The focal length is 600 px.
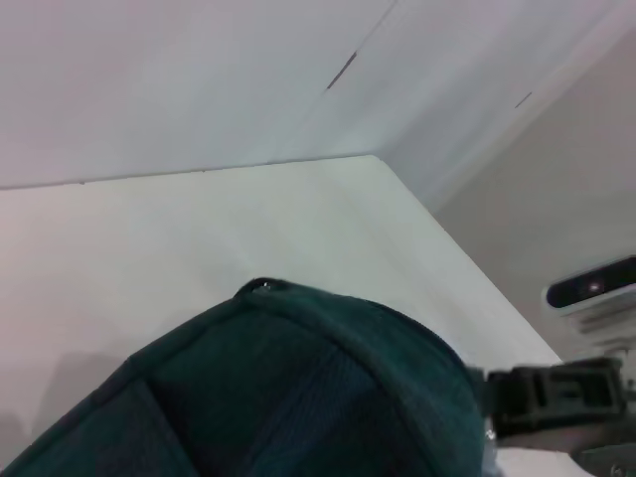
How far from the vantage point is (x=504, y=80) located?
0.927 metres

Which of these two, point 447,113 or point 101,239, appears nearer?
point 101,239

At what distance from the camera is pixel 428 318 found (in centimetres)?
64.7

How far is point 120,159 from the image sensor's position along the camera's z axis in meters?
0.447

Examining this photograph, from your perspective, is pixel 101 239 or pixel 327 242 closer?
pixel 101 239

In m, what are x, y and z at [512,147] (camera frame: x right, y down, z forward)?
(0.467, -0.219, 1.420)

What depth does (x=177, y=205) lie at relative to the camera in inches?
19.49

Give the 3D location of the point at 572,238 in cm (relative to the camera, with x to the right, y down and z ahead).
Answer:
(59.2, -0.5, 138.4)

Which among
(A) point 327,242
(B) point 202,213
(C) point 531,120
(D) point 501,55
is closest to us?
(B) point 202,213

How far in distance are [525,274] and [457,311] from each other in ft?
2.680

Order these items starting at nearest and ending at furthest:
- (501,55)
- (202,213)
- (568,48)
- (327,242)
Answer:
(202,213), (327,242), (501,55), (568,48)

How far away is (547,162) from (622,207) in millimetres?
185

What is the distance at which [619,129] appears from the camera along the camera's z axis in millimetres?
1312

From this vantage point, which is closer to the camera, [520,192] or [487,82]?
[487,82]

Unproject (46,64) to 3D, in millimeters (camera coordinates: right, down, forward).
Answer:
(-142, -95, 326)

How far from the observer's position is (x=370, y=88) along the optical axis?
0.625 m

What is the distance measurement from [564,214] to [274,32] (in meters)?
1.128

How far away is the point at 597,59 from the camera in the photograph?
1.274m

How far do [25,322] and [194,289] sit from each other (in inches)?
5.00

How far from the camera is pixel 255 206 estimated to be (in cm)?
56.6

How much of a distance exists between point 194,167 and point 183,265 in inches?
4.36

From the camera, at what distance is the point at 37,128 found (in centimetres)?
36.4

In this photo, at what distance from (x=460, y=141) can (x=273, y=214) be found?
1.989 feet
